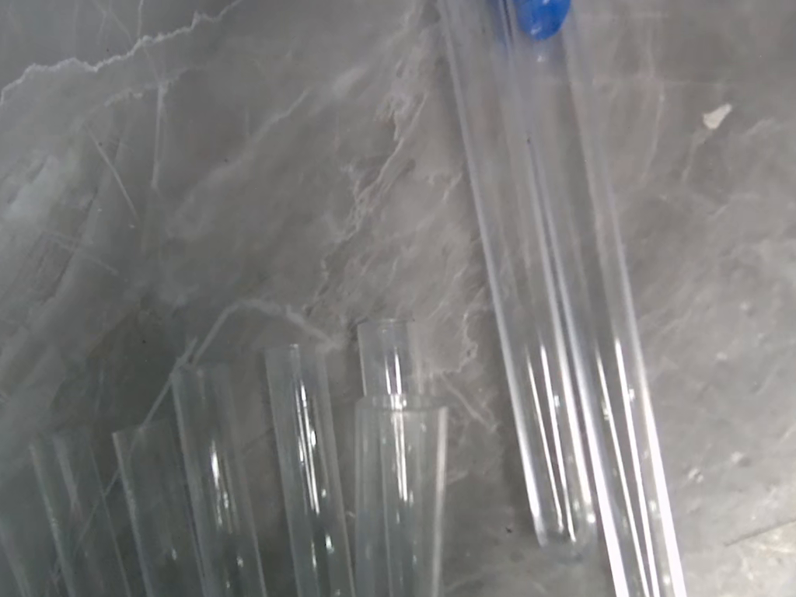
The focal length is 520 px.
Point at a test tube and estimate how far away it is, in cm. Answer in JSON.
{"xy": [553, 98], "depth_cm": 12.8}
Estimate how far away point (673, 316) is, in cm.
12.1
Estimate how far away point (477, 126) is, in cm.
13.2
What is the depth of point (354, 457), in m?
0.14
